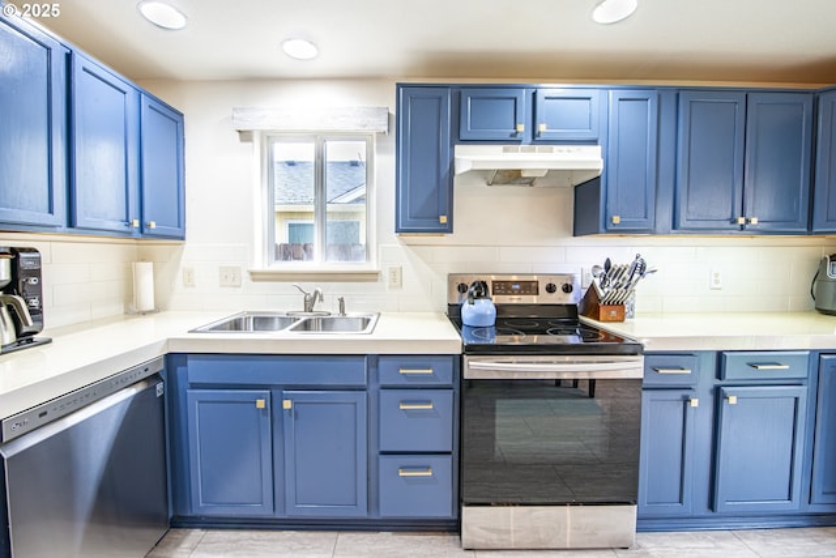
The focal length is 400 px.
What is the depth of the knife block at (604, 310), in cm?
216.6
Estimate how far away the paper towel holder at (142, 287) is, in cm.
225.0
